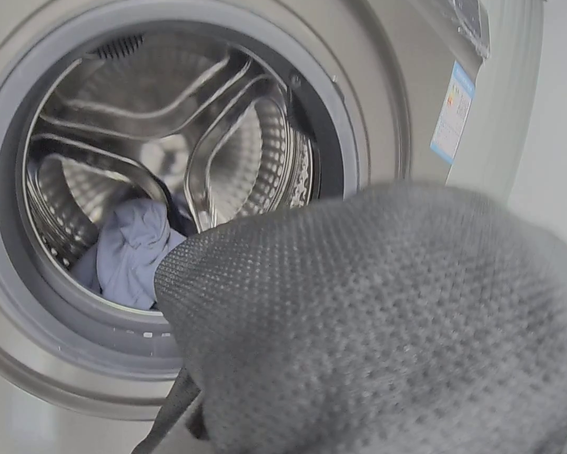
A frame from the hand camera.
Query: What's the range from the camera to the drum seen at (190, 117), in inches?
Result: The depth is 16.1 inches.
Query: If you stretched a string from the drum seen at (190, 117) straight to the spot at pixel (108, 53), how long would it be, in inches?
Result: About 9.8 inches, straight-line.
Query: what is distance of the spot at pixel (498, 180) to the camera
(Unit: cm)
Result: It's roughly 163.3 centimetres from the lens.
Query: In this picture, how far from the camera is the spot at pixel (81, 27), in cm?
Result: The camera is 11.0 centimetres from the spot at pixel (81, 27).
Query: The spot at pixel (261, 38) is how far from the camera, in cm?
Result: Depth: 16.1 centimetres.
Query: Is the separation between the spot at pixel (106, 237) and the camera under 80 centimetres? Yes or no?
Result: Yes
